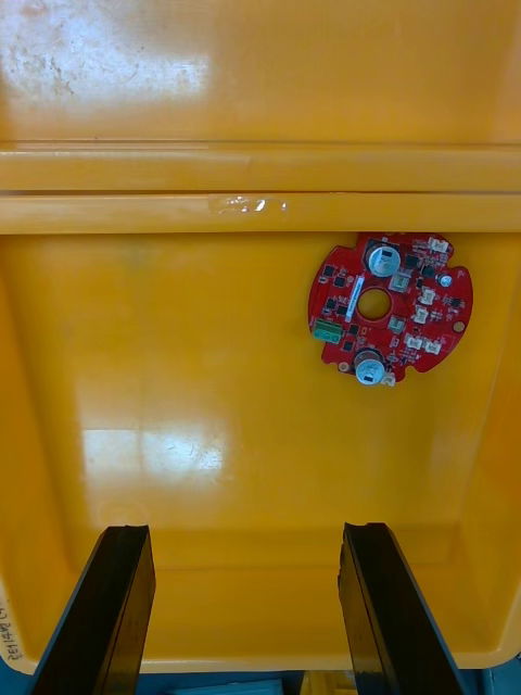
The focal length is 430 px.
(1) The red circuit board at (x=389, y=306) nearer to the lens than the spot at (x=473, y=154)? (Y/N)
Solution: N
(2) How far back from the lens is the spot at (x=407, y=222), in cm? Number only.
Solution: 17.4
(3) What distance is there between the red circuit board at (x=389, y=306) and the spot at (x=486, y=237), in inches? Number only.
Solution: 2.6
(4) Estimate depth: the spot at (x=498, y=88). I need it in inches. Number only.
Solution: 8.3
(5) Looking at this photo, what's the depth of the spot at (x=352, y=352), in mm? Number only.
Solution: 254
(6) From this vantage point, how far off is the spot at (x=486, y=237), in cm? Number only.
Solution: 23.9
